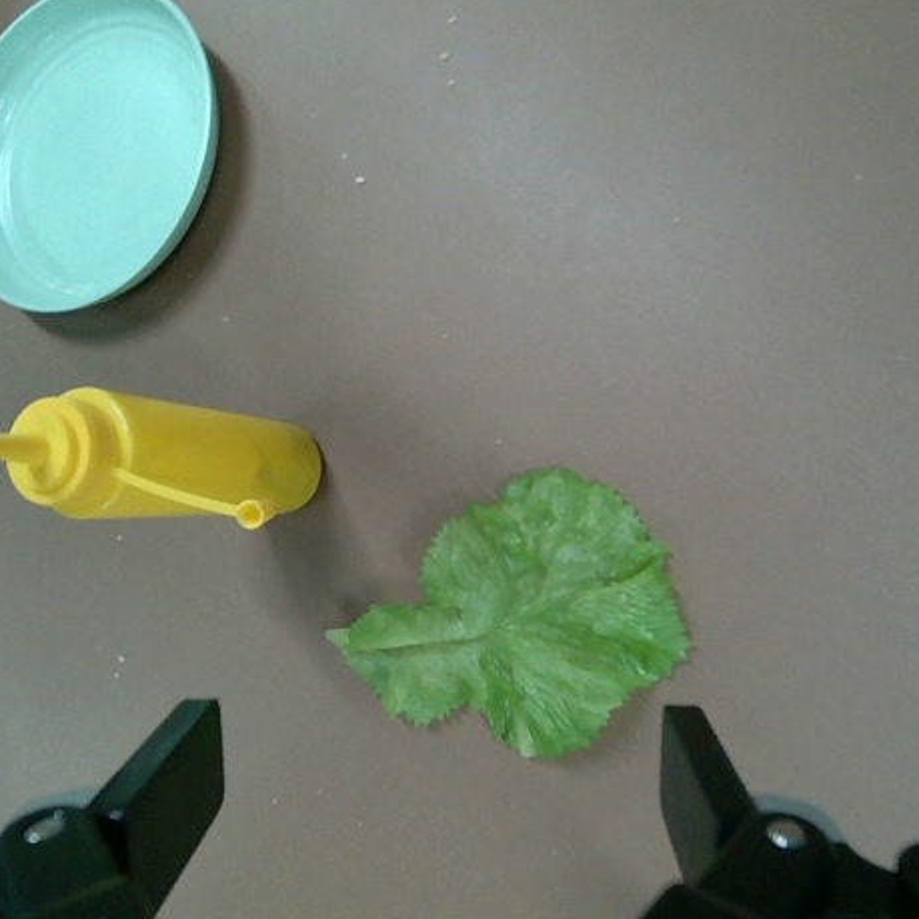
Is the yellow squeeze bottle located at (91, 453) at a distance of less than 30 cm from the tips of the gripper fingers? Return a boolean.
True
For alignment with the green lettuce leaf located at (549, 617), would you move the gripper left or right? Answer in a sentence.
The green lettuce leaf located at (549, 617) is positioned to the gripper's right.
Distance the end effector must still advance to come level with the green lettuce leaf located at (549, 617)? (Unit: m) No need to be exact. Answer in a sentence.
Moving straight along its axis, the tool tip reaches the level of the green lettuce leaf located at (549, 617) after 0.18 m.
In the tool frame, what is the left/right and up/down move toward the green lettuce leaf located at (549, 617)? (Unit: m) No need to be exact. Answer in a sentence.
The in-plane displacement from the gripper axis to the green lettuce leaf located at (549, 617) amounts to 0.03 m to the right and 0.04 m down.
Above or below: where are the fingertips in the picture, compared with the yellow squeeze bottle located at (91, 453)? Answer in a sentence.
In the picture, the fingertips are below the yellow squeeze bottle located at (91, 453).
